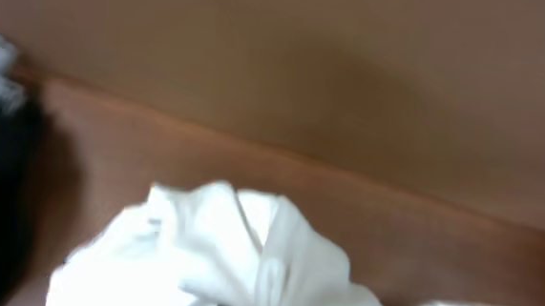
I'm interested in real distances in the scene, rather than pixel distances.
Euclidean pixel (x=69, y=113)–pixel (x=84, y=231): 14 centimetres
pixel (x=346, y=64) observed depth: 25 centimetres
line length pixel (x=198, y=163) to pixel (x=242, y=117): 8 centimetres
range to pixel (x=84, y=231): 31 centimetres
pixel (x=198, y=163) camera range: 38 centimetres
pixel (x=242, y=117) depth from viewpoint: 36 centimetres
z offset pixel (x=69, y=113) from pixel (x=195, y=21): 11 centimetres
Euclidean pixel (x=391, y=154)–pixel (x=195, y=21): 27 centimetres
